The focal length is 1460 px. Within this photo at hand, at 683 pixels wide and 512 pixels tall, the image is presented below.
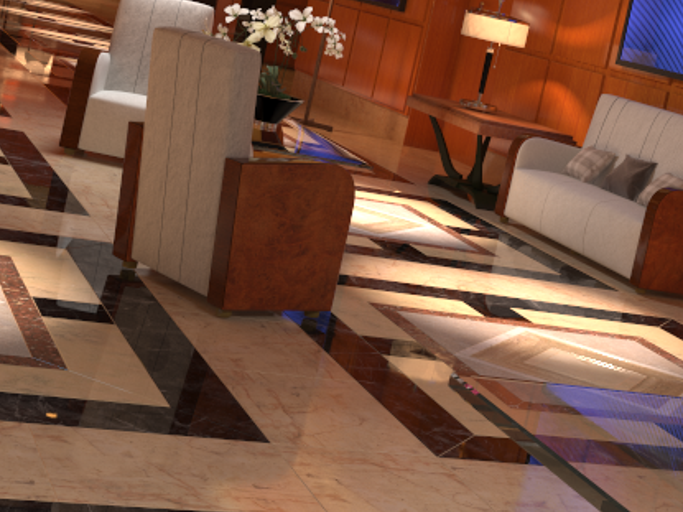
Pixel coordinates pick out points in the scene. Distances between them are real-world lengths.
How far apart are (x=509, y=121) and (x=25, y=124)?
10.2 ft

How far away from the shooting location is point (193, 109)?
5.30 metres

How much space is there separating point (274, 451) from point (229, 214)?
1.36 meters

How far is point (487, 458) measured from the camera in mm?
4342

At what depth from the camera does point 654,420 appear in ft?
6.87

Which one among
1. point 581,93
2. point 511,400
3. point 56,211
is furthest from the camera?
point 581,93

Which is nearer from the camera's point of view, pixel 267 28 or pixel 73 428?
pixel 73 428

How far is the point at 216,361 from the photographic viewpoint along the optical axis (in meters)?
4.75

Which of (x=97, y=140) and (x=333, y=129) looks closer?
(x=97, y=140)

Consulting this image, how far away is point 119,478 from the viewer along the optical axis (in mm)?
3588

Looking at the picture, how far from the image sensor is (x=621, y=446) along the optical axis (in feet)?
6.31

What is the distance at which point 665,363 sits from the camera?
20.2ft

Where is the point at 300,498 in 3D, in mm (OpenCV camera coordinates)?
(-98, 586, 3709)

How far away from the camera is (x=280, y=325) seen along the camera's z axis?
5392mm

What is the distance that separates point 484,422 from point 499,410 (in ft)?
9.04

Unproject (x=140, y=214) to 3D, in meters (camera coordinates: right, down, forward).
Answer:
(-0.76, -0.16, 5.62)

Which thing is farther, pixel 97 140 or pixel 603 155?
pixel 603 155

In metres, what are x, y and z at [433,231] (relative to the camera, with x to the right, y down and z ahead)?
(0.52, -0.14, 8.32)

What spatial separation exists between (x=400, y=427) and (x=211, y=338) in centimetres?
85

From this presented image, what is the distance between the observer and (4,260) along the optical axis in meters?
5.46

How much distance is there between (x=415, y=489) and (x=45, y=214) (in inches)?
119

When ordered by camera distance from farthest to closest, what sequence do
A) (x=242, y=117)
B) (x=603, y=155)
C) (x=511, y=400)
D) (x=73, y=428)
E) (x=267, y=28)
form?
(x=603, y=155)
(x=267, y=28)
(x=242, y=117)
(x=73, y=428)
(x=511, y=400)

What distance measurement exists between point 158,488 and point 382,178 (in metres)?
6.69
